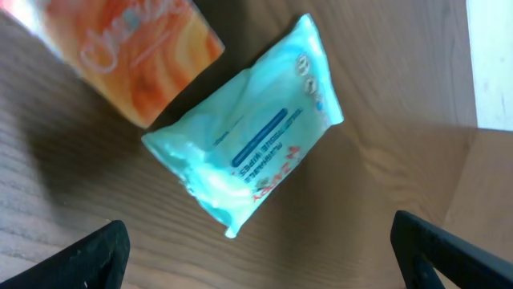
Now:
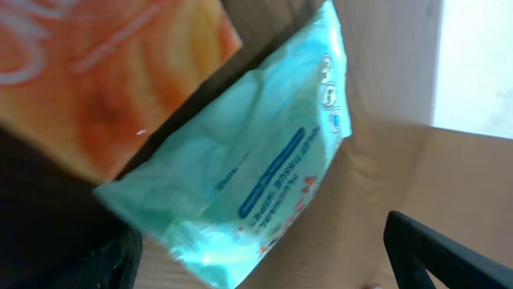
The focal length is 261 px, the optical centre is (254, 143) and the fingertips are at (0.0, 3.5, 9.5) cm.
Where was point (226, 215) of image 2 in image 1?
[222, 163]
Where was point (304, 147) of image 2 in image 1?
[287, 123]
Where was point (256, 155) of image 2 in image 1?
[245, 124]
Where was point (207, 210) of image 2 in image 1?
[208, 158]
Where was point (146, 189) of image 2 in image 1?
[169, 140]
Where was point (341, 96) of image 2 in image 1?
[325, 88]
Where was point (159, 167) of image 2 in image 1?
[176, 126]
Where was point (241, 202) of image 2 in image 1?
[234, 156]
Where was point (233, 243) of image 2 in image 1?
[229, 187]
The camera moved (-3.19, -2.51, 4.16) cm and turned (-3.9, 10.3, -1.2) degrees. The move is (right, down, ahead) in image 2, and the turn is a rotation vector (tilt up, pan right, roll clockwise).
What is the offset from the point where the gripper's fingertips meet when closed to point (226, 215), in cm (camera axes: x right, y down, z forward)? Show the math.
In image 1: (222, 163)
Lens distortion: small
With the camera's turn undone = (222, 163) rotated by (3.9, -10.3, 1.2) degrees = (173, 144)
Disparity in y = 144 - 215 = -71 px
Pixels from centre = 144 - 143 = 1 px
Depth = (focal length × move down - pixels from centre × move ahead) / disparity = (261 × (-2.51) - 1 × 4.16) / (-71) = (-655.11 - 4.16) / (-71) = -659.27 / (-71) = 9.3 cm
Right of the camera = (x - centre x) × depth / focal length = (226 - 254) × 9.3 / 261 = -1.0 cm
Down from the camera = (y - centre y) × depth / focal length = (215 - 143) × 9.3 / 261 = 2.6 cm
From the fingertips = (right, down, depth) - fingertips = (-1.0, 2.6, 9.3) - (0.0, 3.5, 9.5) = (-1.0, -0.9, -0.2) cm
Would closing now pinch that exact spot? yes
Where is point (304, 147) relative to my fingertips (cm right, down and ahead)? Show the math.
In image 1: (287, 123)
Lens distortion: small
With the camera's turn undone = (287, 123) rotated by (3.9, -10.3, 1.2) degrees = (241, 105)
Disparity in x = 241 - 304 = -63 px
Pixels from centre = 241 - 254 = -13 px
Depth = (focal length × move right - pixels from centre × move ahead) / disparity = (261 × (-3.19) - (-13) × 4.16) / (-63) = (-832.59 - (-54.08)) / (-63) = -778.51 / (-63) = 12.4 cm
Right of the camera = (x - centre x) × depth / focal length = (304 - 254) × 12.4 / 261 = 2.4 cm
Down from the camera = (y - centre y) × depth / focal length = (147 - 143) × 12.4 / 261 = 0.2 cm
From the fingertips = (right, down, depth) - fingertips = (2.4, 0.2, 12.4) - (0.0, 3.5, 9.5) = (2.4, -3.3, 2.9) cm
Would closing now pinch that exact spot? no
